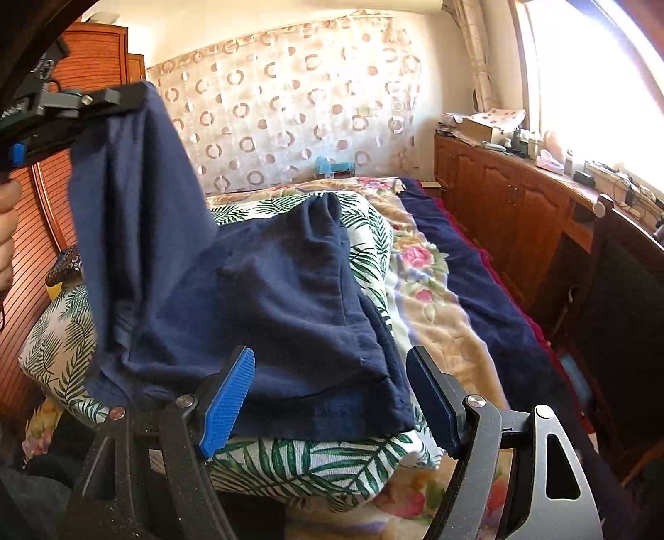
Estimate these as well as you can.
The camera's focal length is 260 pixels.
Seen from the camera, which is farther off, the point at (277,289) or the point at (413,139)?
The point at (413,139) is more distant.
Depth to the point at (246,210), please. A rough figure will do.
The point at (246,210) sits about 0.5 m away.
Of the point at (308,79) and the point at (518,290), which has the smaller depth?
Pretty sure it's the point at (518,290).
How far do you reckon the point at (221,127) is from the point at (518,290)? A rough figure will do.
My estimate is 2.4 m.
